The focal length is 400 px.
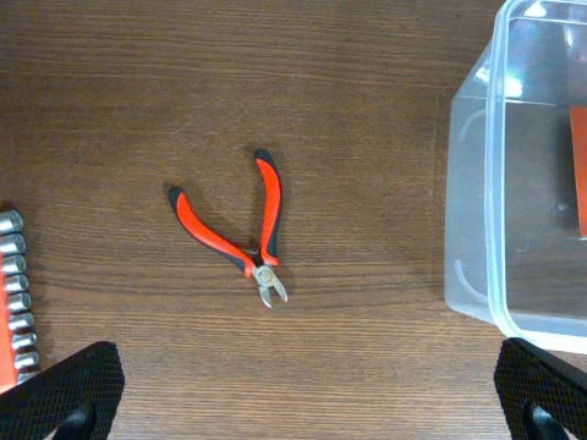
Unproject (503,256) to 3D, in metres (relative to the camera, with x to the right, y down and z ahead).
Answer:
(0.098, 0.017, 0.181)

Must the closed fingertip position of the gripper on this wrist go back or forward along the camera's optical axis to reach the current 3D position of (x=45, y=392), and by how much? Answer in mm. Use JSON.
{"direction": "back", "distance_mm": 23}

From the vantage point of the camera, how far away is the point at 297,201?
28.9 centimetres

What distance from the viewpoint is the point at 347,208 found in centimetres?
28.8

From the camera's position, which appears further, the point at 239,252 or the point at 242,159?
the point at 242,159

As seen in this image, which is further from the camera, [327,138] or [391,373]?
[327,138]

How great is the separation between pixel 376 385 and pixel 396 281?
0.072m

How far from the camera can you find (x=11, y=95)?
30.9 centimetres

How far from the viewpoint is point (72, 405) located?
0.079 meters

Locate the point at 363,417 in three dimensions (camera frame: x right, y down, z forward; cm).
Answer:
(4.7, 13.3, 26.3)

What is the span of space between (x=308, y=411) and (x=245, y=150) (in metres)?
0.188

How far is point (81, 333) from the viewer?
10.90 inches

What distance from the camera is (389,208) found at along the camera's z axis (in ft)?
0.941

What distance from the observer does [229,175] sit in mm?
294

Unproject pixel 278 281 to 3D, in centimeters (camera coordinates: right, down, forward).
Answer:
(-1.0, 4.2, 27.5)

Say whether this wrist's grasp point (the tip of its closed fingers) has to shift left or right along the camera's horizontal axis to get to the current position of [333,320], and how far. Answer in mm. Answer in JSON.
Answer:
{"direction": "right", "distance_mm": 24}

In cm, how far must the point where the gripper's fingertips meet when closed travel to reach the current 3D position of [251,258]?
18.3

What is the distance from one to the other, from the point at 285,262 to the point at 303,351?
6.2 centimetres

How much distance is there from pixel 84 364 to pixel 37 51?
0.322m

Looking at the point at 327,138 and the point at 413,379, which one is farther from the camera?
the point at 327,138

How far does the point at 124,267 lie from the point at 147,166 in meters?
0.074

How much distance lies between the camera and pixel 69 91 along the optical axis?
309mm

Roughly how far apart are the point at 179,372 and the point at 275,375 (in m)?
0.065

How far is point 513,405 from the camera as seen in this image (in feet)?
0.283

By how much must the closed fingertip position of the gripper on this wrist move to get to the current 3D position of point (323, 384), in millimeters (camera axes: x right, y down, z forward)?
(17, 77, 172)
